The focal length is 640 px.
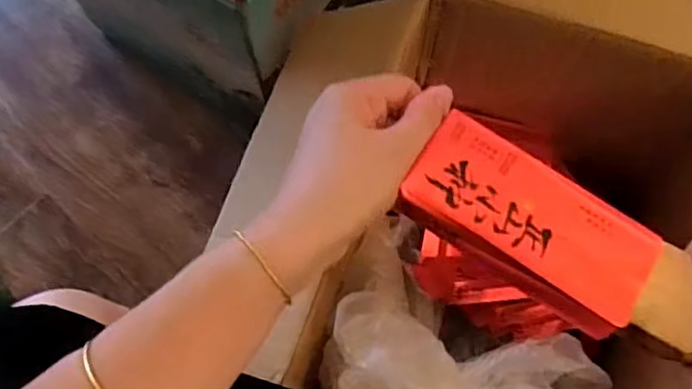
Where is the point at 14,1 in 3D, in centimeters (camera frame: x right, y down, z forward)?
(-50.5, -29.5, 98.3)

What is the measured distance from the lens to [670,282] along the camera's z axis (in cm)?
30.8

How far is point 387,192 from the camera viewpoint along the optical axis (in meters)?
0.31

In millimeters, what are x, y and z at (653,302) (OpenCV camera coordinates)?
(145, 51, 304)

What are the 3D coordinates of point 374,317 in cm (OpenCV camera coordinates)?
(2.0, 8.7, 45.6)

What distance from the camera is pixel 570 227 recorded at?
31.4 cm

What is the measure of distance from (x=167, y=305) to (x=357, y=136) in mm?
118

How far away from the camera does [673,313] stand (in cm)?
30.2

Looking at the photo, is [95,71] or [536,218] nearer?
[536,218]

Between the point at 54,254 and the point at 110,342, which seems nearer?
the point at 110,342

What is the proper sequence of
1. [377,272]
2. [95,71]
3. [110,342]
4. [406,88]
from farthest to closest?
[95,71]
[377,272]
[406,88]
[110,342]

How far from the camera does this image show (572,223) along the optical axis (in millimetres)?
314

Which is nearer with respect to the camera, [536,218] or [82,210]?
[536,218]

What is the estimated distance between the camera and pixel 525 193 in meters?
0.32

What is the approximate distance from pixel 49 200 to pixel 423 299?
522 millimetres

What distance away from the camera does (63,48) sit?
940mm

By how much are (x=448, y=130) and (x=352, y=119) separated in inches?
1.99

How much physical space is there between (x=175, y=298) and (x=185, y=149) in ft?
2.04

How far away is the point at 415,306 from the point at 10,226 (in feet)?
1.79

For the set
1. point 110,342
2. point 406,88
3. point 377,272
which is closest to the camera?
point 110,342

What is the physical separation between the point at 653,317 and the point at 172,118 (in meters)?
0.70

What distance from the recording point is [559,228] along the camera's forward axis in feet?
1.02

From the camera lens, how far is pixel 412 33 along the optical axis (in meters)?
0.57
